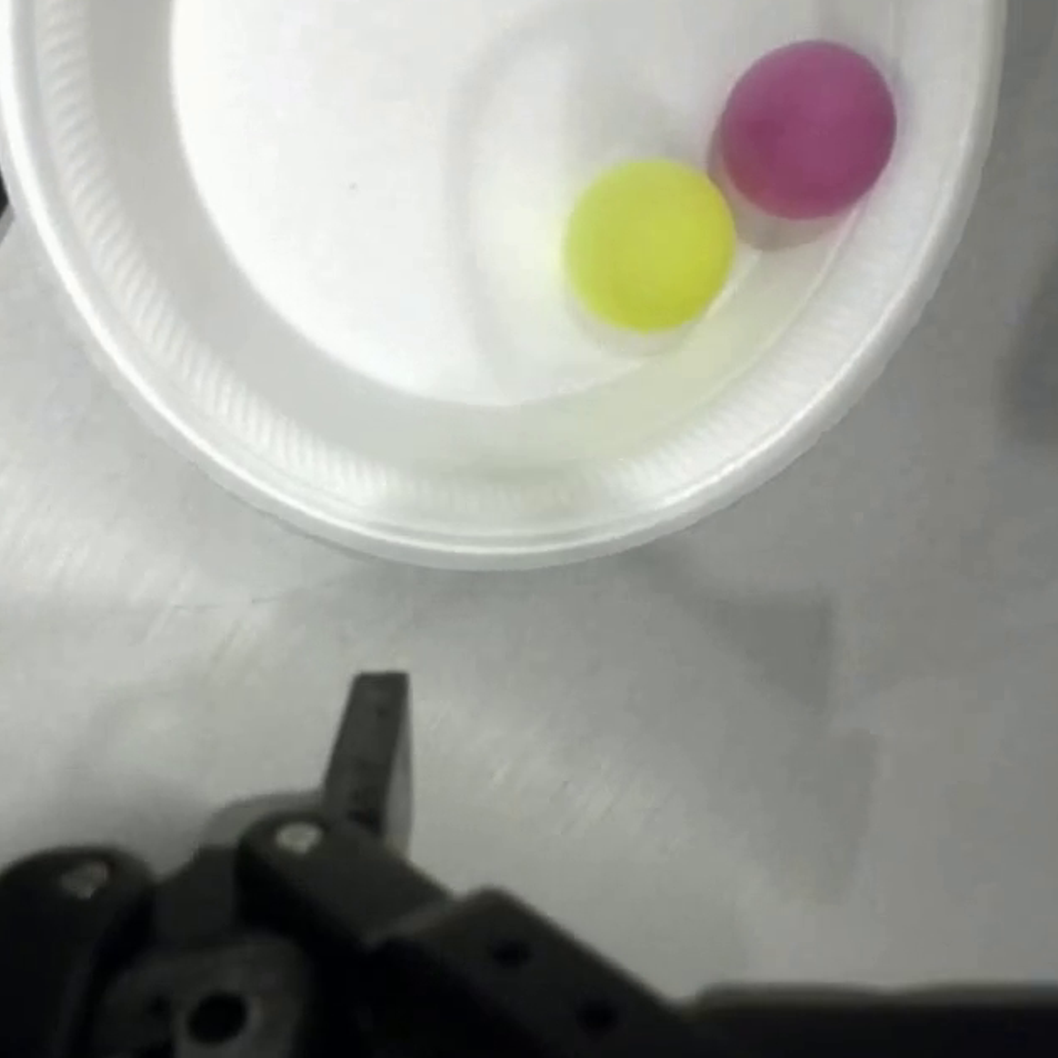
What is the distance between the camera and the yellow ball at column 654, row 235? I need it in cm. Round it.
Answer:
Approx. 28 cm
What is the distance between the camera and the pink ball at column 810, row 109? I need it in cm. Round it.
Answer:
Approx. 28 cm
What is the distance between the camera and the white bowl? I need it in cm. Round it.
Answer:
Approx. 29 cm
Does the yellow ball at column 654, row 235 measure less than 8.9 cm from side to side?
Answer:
Yes
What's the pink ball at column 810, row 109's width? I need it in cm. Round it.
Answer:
Approx. 4 cm
